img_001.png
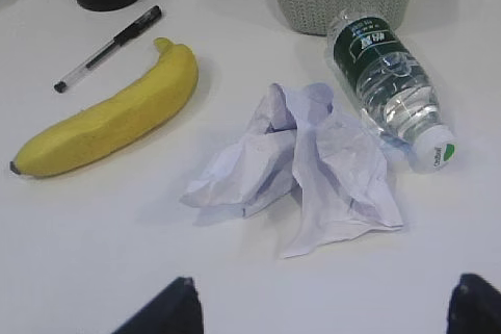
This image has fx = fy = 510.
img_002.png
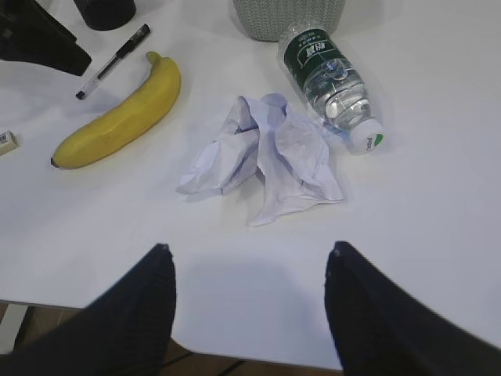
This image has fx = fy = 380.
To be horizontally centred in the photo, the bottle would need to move left.
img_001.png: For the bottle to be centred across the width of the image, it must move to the left.
